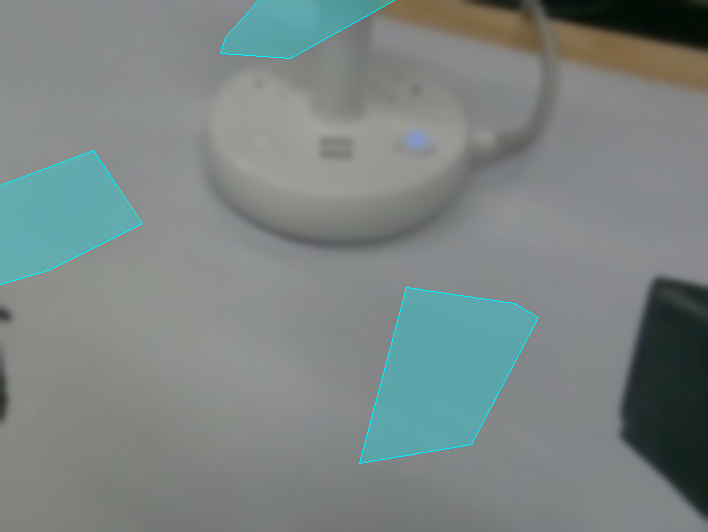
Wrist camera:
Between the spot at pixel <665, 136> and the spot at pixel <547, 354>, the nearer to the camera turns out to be the spot at pixel <547, 354>.
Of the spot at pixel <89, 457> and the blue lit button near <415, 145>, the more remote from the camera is the blue lit button near <415, 145>.
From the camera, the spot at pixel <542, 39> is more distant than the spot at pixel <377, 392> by 0.185 m.
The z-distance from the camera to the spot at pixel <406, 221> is 0.265 m.
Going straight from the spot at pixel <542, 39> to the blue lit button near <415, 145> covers 0.184 m.
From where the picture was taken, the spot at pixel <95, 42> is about 0.375 m away.
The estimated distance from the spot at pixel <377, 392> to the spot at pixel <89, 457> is 0.097 m.
